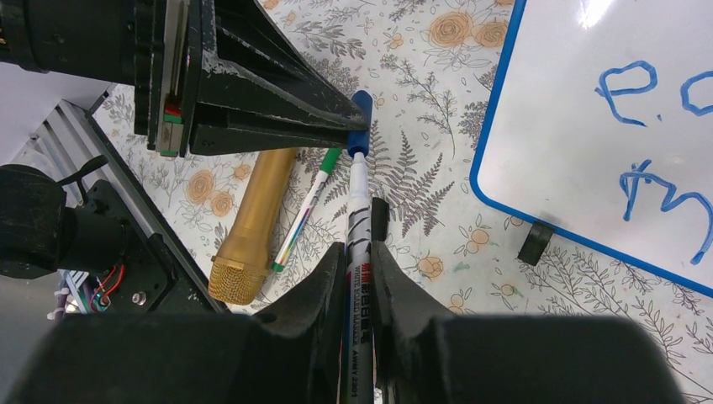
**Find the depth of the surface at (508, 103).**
0.219 metres

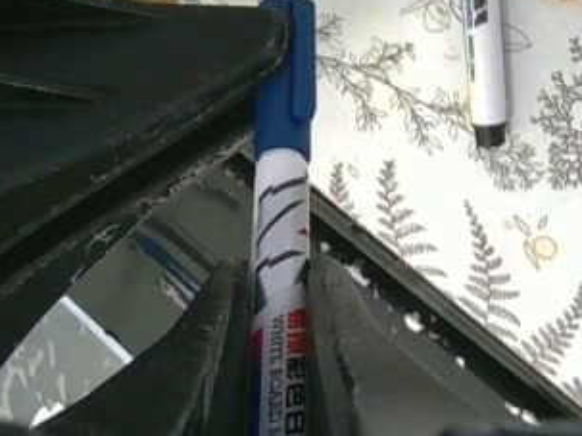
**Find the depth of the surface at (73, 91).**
0.161 metres

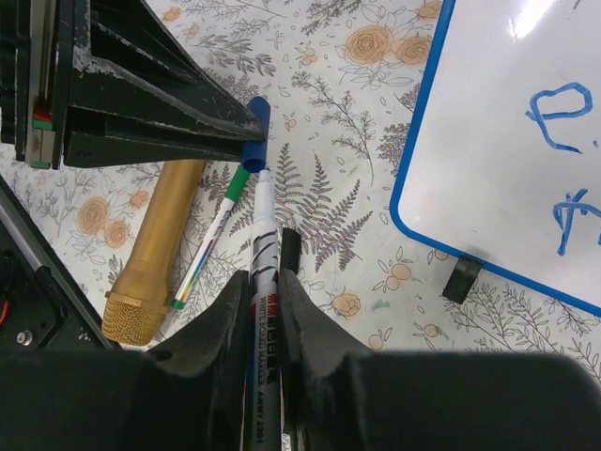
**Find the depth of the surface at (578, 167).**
0.205 metres

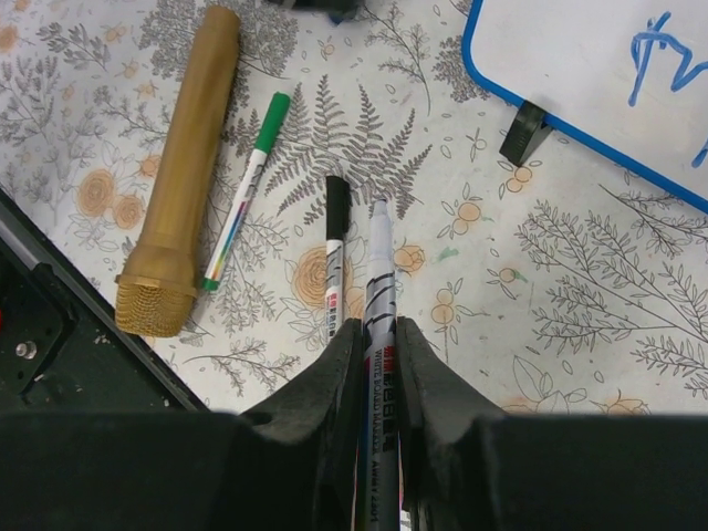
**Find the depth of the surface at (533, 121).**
0.236 metres

